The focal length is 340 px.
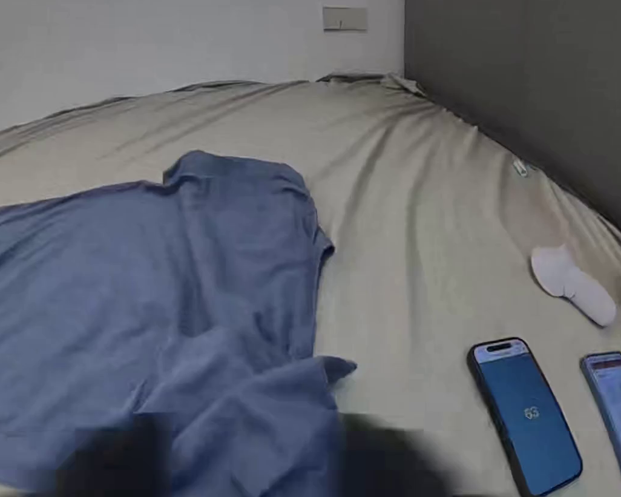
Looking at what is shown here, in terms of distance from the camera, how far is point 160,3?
3.345 feet

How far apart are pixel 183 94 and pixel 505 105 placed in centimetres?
106.6

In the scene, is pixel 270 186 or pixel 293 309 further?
pixel 270 186

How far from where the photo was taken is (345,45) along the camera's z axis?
1.255 metres

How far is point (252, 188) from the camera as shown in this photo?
0.512 meters

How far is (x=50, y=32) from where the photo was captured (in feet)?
3.112

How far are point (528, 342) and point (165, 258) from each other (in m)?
0.420

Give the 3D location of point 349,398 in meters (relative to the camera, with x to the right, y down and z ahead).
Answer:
(0.035, 0.120, 0.262)

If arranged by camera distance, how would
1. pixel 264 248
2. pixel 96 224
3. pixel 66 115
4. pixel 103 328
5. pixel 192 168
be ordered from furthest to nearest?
pixel 66 115
pixel 192 168
pixel 96 224
pixel 264 248
pixel 103 328

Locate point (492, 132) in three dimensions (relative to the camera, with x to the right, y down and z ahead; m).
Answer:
(0.493, -0.310, 0.820)

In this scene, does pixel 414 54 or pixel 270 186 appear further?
pixel 414 54

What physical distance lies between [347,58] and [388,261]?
3.909 feet

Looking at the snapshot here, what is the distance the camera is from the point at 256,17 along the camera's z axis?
113.6 centimetres

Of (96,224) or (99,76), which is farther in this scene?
(99,76)

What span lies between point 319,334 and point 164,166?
479 millimetres

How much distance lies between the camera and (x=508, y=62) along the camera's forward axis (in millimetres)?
693

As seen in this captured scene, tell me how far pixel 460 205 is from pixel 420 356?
30.5 centimetres

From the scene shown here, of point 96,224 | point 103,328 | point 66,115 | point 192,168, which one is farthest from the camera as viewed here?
point 66,115

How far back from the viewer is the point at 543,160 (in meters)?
0.647

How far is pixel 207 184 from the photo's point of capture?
50.4 centimetres

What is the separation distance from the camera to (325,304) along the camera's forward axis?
343 mm

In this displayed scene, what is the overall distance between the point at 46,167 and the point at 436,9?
1261 millimetres

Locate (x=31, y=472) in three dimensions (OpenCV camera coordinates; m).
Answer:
(-0.214, 0.177, 0.169)
